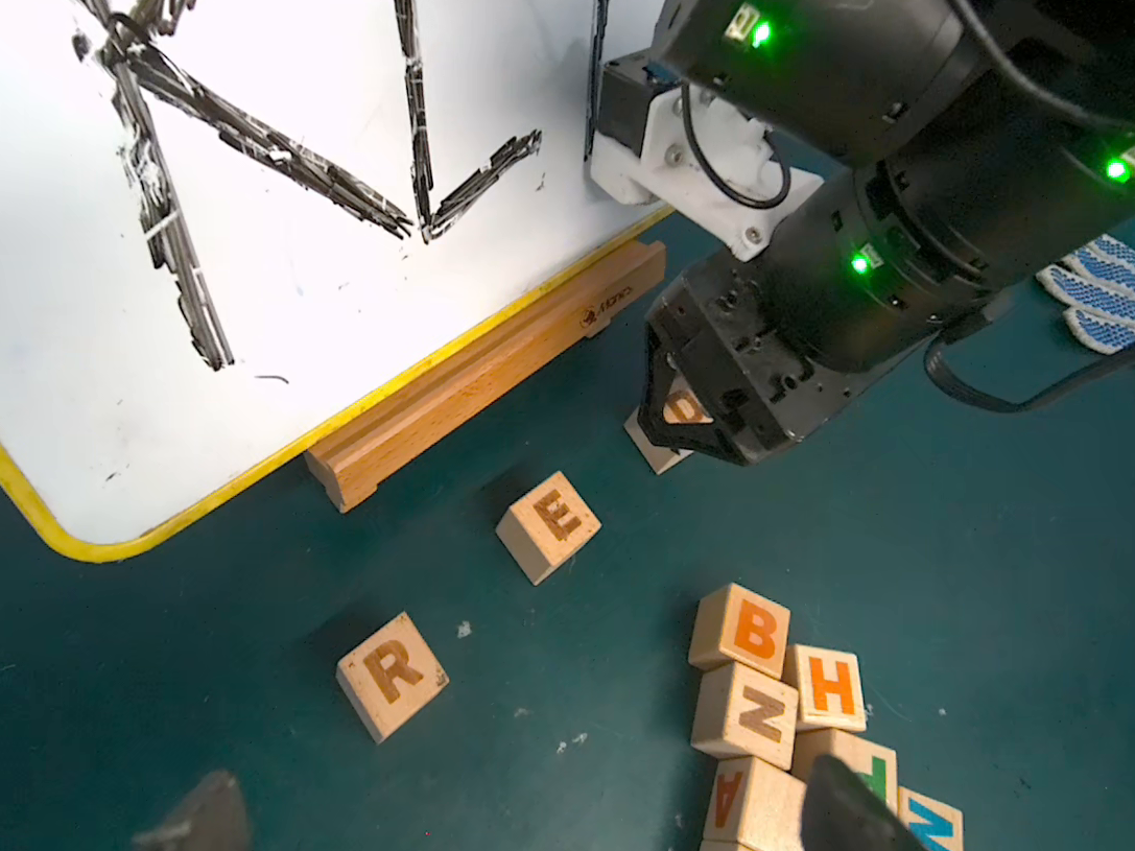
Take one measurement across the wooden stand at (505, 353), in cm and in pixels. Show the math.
True size ≈ 17.7 cm
Edge pixels: (322, 484), (661, 244)
Size in pixels = √((661 - 322)² + (484 - 244)²) = 415 px
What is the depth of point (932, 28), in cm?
14.4
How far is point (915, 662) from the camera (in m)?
0.332
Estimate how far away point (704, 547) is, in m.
0.331
